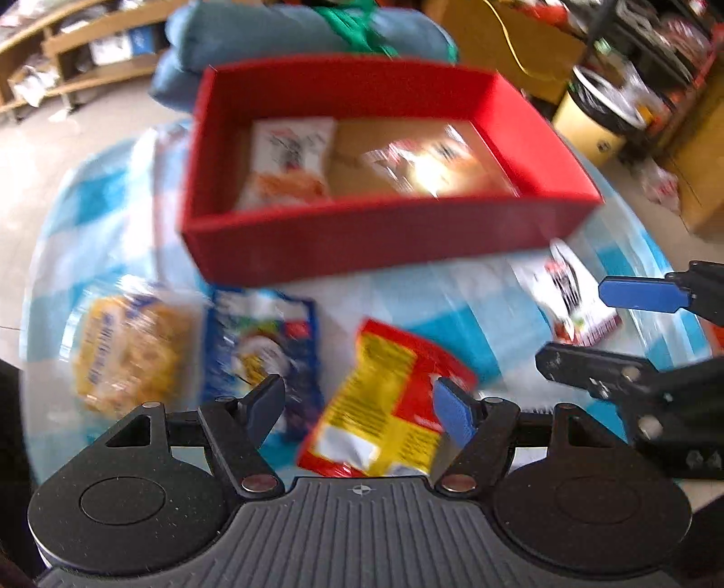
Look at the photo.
Could you estimate how far the yellow bin is from the camera, in cm?
62.5

Point to a yellow snack bag, then give the depth in cm.
(127, 348), 15.2 centimetres

Find the red-yellow snack packet. Give the pixel, then the depth in cm.
(385, 407), 17.2 centimetres

Given the white-red packet at (570, 294) and the point at (326, 255), return the one closer to the camera.
point at (326, 255)

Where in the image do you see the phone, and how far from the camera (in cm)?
Not in this picture

